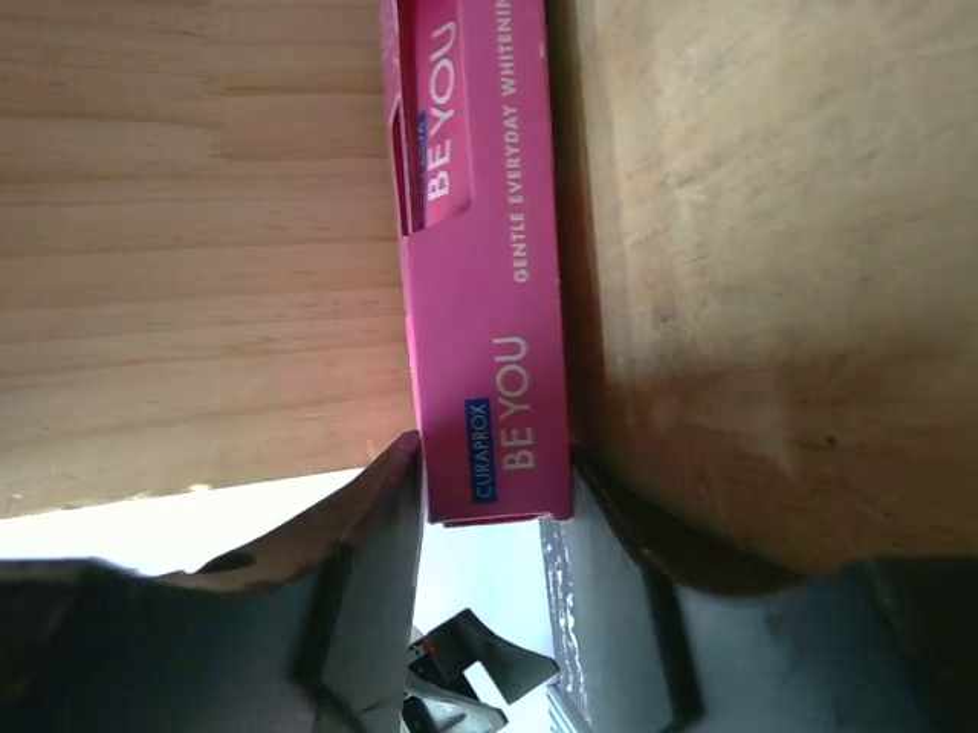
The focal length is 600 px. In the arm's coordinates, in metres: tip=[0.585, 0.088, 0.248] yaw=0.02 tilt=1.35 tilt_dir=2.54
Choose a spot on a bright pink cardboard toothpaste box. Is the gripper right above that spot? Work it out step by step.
Bright pink cardboard toothpaste box: at (466, 92)
Spot straight below the gripper: (566, 442)
Error right in the image: about 0.007 m (as if seen from straight overhead; perspective puts the point's pixel left of the landing spot)
Error up in the image: about 0.081 m
Image right, in the arm's axes = (cos(yaw), sin(yaw)) = (cos(0.02), sin(0.02)) = (1.000, 0.020)
Image up, in the arm's axes = (-sin(yaw), cos(yaw)) = (-0.020, 1.000)
Move = error right * image right + error up * image up = 0.007 * (1.000, 0.020) + 0.081 * (-0.020, 1.000) = (0.005, 0.081) m
New position = tip + move = (0.585, 0.088) + (0.005, 0.081) = (0.590, 0.169) m
Length of the move = sqrt(0.005^2 + 0.081^2) = 0.081 m
Lined up (within 0.02 m)? 0.081 >= 0.02, so no
